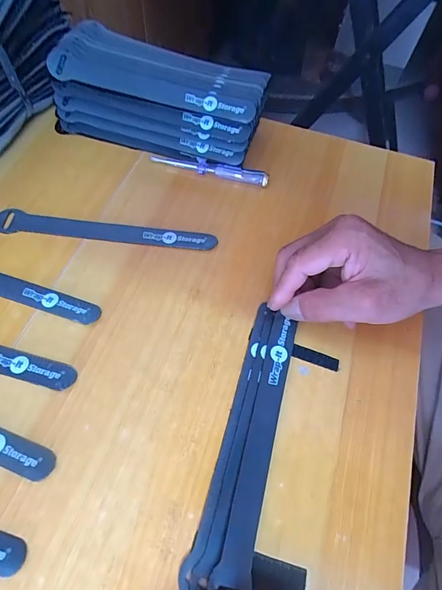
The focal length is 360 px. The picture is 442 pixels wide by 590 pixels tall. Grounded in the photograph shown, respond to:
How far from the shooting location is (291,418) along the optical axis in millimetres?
256

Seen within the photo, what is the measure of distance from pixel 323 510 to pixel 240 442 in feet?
0.216

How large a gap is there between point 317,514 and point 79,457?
15.8 centimetres

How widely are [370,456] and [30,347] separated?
0.844 ft

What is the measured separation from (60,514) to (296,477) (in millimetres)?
151

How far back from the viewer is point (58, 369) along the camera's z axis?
26.4 cm

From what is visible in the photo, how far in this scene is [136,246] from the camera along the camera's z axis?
32.2 centimetres

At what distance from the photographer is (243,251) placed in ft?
1.067

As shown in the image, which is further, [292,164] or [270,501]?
[292,164]

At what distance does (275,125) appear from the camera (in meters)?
0.406

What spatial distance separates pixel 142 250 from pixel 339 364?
0.191 meters

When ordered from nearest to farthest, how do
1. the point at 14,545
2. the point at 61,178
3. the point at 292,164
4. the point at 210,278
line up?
the point at 14,545, the point at 210,278, the point at 61,178, the point at 292,164

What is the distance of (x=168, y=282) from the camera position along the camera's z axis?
30.6cm

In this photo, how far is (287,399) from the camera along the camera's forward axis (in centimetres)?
26.3

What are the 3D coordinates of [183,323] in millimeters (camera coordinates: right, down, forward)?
(-30, 23, 288)

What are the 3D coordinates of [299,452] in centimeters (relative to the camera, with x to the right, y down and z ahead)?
(5.3, 10.7, 24.6)

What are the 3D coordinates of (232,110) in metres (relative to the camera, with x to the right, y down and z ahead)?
(0.010, -0.166, 0.324)

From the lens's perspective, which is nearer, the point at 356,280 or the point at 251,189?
the point at 356,280

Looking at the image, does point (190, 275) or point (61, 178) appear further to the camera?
point (61, 178)

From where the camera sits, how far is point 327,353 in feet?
0.931

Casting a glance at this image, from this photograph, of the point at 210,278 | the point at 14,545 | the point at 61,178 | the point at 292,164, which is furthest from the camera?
the point at 292,164

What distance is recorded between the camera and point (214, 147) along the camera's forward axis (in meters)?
0.354

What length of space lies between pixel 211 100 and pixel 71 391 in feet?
0.892
